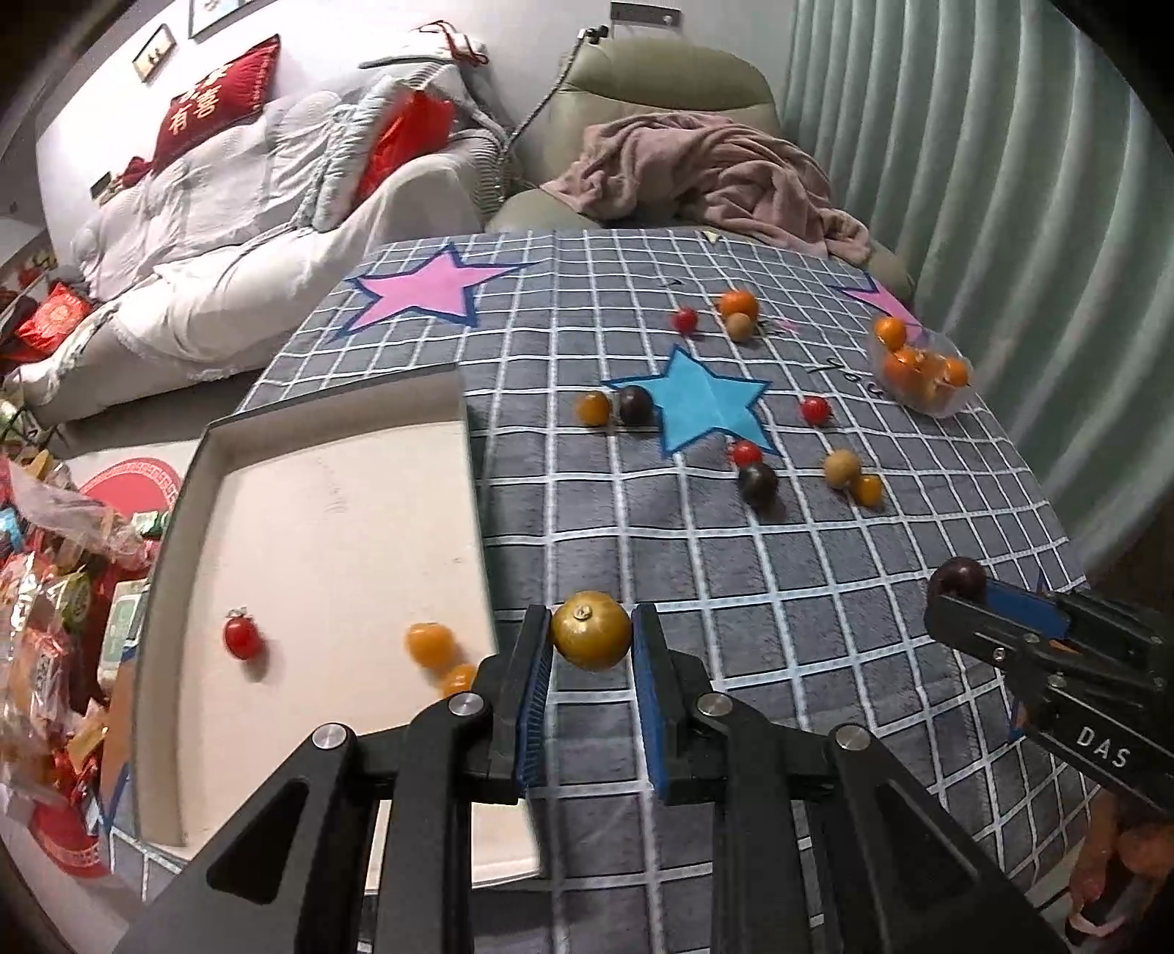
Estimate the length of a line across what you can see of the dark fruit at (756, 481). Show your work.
Actual span ≈ 2.7 cm
Opposite edges: (747, 464), (770, 505)
Span in pixels = √((770 - 747)² + (505 - 464)²) = 47 px
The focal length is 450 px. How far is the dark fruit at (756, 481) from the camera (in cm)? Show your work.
Depth = focal length × actual span / span in pixels = 450 × 2.7 / 47 = 25.9 cm
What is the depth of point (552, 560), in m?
0.232
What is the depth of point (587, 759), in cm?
17.0
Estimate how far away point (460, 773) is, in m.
0.065
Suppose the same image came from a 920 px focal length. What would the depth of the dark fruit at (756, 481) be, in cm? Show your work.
Depth = focal length × actual span / span in pixels = 920 × 2.7 / 47 = 52.9 cm
